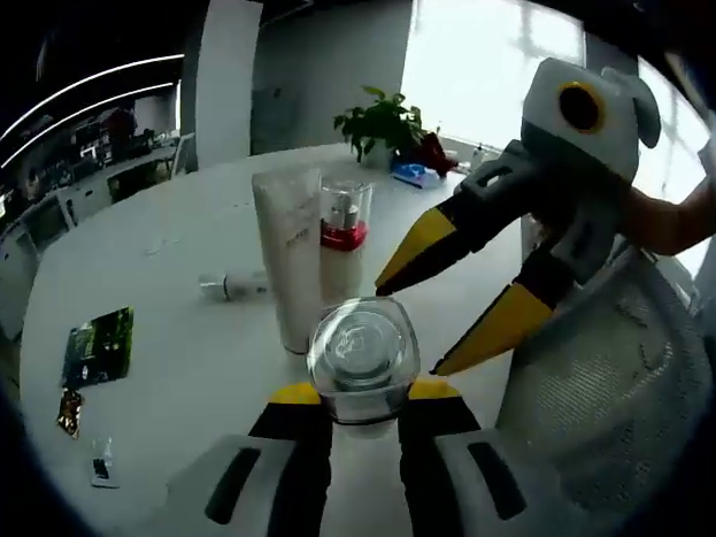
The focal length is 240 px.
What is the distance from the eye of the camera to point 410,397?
81 millimetres

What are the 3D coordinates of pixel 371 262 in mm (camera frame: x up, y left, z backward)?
(9, -22, -382)

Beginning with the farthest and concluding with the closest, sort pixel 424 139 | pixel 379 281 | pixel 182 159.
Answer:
pixel 182 159
pixel 424 139
pixel 379 281

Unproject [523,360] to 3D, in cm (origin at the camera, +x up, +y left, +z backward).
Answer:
(-11.0, -19.7, -22.7)

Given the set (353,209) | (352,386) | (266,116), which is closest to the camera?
(352,386)

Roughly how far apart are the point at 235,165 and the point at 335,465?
107.0 cm

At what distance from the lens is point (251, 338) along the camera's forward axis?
243 mm

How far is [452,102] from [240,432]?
2.498m

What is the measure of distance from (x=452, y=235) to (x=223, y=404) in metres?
0.231

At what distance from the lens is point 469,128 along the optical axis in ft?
5.884

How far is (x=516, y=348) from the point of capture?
10.04 inches

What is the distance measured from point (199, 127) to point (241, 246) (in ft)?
8.283

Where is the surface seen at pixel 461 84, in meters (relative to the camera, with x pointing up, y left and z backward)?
(1.675, -0.937, -1.606)

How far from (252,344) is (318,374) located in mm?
200

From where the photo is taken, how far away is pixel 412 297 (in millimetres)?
325

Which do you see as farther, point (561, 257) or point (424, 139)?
point (424, 139)

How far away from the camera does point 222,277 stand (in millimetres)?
277

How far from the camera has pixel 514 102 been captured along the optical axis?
1.443m

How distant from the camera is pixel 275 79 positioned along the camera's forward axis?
2.397m

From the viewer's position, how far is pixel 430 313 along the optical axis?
302mm

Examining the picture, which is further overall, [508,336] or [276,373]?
[276,373]

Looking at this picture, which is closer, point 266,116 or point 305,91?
point 305,91

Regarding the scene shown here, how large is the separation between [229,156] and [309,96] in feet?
3.934
